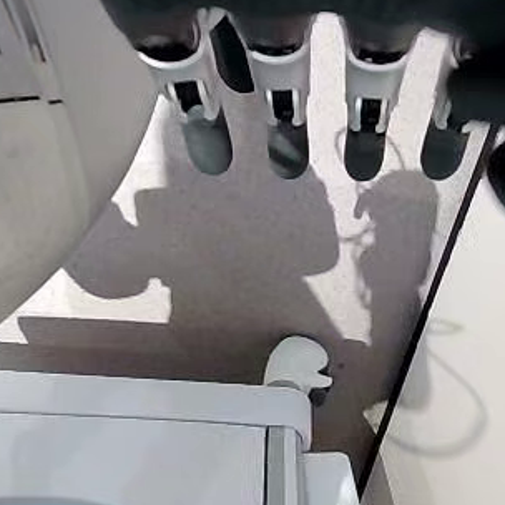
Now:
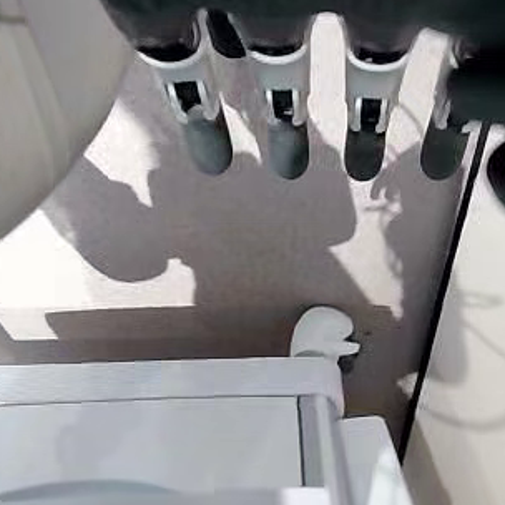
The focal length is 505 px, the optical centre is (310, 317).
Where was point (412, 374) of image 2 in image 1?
[379, 404]
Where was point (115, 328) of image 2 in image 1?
[88, 338]
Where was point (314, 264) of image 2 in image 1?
[294, 293]
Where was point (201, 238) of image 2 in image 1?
[186, 258]
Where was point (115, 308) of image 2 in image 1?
[91, 318]
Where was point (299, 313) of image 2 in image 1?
[276, 341]
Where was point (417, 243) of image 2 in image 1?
[396, 284]
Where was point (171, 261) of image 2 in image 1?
[152, 281]
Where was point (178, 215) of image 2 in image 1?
[164, 234]
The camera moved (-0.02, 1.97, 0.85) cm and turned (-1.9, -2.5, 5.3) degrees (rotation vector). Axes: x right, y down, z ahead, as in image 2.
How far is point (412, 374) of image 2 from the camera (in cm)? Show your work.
Same point in image 1: (379, 404)
Lens distortion: small
Without the rotation = (379, 404) rotated by (1.9, 2.5, -5.3) degrees = (408, 380)
Parallax in y = 380 − 374 = 6 px, too small to triangulate
Estimated depth ≈ 83.9 cm
